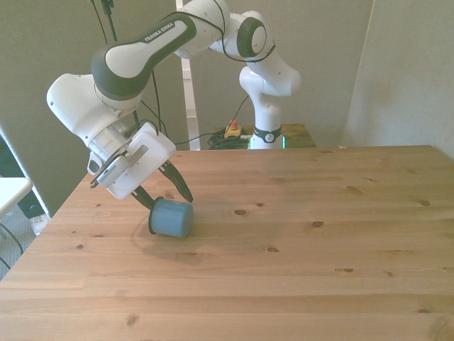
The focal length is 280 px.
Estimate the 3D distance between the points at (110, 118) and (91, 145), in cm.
6.5
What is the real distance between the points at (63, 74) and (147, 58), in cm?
16.7
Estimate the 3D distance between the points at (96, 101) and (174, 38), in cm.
19.9
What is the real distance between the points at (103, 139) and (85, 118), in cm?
5.0
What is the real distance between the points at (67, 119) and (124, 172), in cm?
14.4
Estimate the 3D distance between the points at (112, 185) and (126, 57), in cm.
27.5
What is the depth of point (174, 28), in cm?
56.6
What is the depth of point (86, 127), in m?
0.524
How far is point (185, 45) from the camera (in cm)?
60.9
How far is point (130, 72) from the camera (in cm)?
48.3
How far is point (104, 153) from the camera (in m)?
0.535
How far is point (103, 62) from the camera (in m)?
0.470
